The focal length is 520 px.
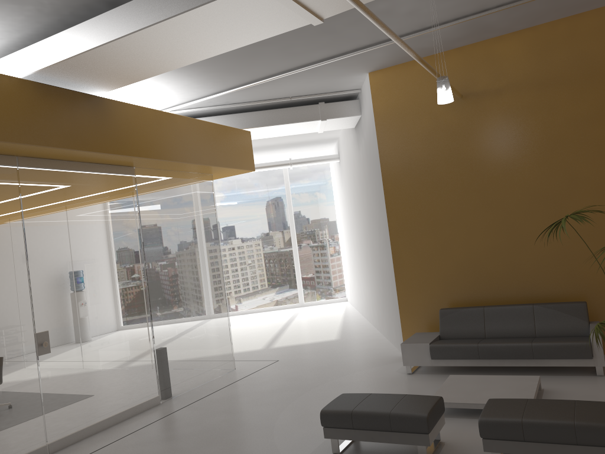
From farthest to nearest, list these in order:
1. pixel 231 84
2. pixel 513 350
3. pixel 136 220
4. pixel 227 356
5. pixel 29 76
1. pixel 227 356
2. pixel 231 84
3. pixel 136 220
4. pixel 513 350
5. pixel 29 76

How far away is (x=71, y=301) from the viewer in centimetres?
618

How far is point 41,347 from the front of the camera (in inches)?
227

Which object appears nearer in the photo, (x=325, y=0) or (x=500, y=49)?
(x=325, y=0)

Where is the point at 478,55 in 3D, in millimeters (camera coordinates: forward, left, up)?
(7523, -2532, 2465)

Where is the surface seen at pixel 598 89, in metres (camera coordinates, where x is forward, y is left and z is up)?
(6.83, -3.86, 1.79)

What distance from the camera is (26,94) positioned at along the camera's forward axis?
543 cm

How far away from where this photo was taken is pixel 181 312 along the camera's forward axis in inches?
305

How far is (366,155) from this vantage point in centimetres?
945

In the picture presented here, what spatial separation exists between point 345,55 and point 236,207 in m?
9.52

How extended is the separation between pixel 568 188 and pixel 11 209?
22.5ft

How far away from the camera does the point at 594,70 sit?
6851 millimetres

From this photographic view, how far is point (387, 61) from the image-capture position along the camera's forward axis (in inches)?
311

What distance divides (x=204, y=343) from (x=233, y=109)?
4.17m

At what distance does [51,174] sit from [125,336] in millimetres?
2244

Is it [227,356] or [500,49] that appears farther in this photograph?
[227,356]

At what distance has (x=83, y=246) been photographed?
6.41 m

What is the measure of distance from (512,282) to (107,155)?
568 centimetres

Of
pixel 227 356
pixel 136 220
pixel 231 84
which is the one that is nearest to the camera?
pixel 136 220

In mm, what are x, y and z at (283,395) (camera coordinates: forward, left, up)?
(6838, 251, -2201)

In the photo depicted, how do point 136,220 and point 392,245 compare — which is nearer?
point 136,220

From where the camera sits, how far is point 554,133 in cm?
709

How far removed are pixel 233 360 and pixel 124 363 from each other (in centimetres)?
232
